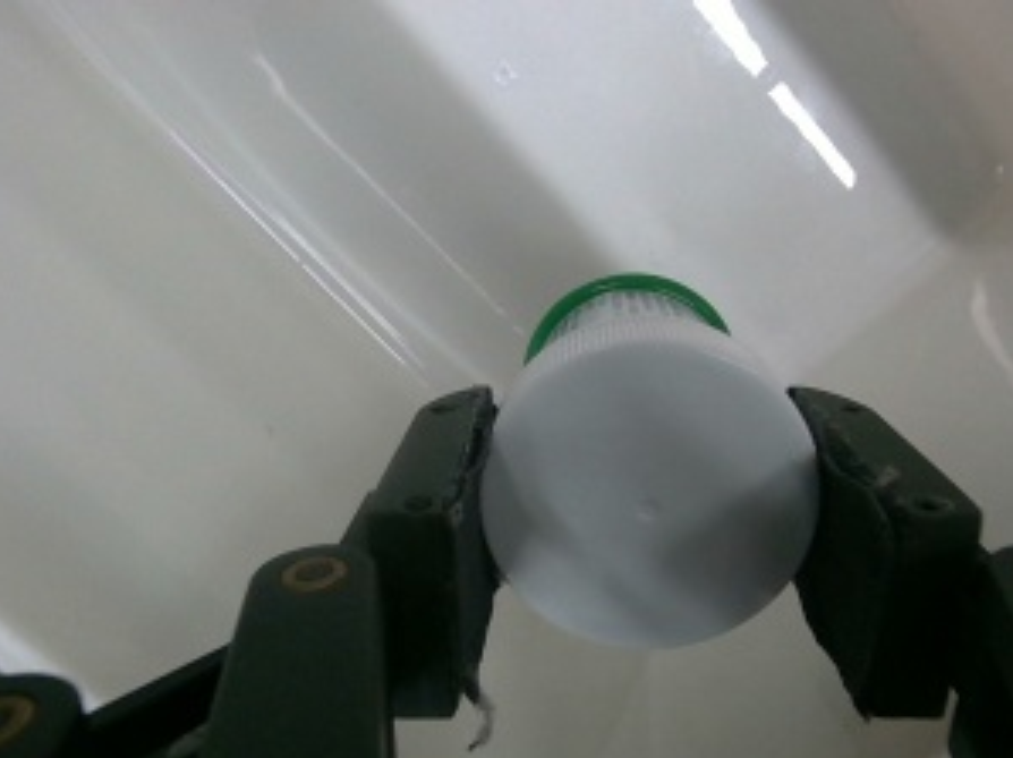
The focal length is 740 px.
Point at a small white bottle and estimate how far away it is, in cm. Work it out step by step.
Position in the image: (647, 480)
Edges: (514, 582), (760, 368)
Size in pixels = √((760 − 514)² + (582 − 368)²) = 326 px
Real size ≈ 3.4 cm
Distance = focal length × real size ÷ size in pixels = 740 × 3.4 ÷ 326 = 7.7 cm
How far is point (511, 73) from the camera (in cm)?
18.0
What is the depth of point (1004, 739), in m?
0.063
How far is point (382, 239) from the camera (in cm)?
19.6
